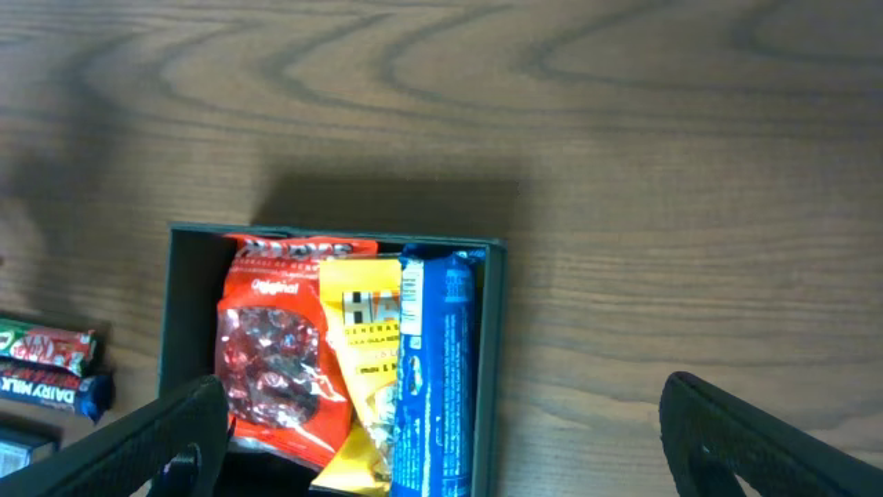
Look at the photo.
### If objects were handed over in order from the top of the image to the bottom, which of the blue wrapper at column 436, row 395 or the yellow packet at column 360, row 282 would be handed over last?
the blue wrapper

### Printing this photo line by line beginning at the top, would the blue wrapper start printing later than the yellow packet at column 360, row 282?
yes

